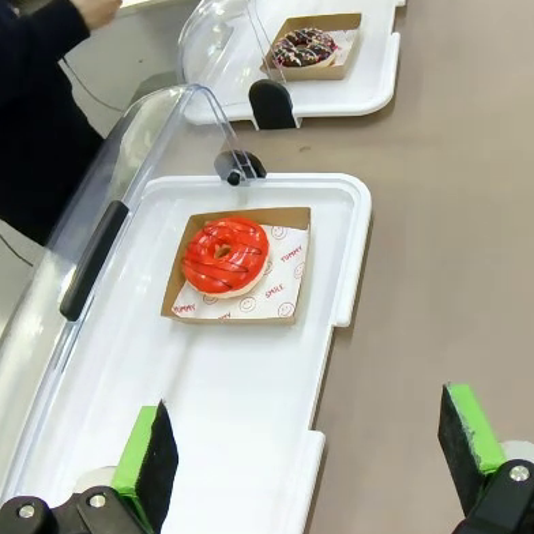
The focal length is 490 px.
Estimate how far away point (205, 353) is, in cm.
47.9
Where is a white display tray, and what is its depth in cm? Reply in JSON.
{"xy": [237, 384], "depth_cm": 45.0}
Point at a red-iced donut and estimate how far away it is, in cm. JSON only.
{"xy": [226, 255], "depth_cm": 50.0}
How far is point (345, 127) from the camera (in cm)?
61.7
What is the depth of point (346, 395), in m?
0.425
